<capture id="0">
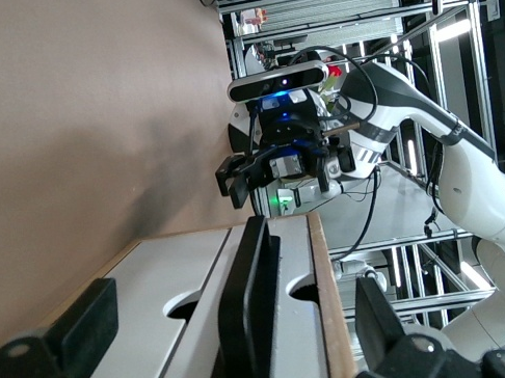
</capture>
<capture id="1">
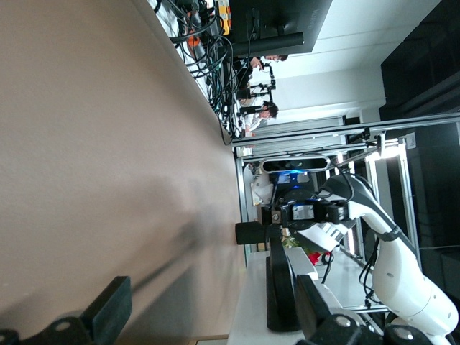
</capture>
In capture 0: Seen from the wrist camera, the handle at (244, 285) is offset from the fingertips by 1 mm right.
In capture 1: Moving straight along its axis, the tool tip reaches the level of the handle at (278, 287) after 112 mm.
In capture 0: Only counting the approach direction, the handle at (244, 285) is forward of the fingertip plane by 34 mm.
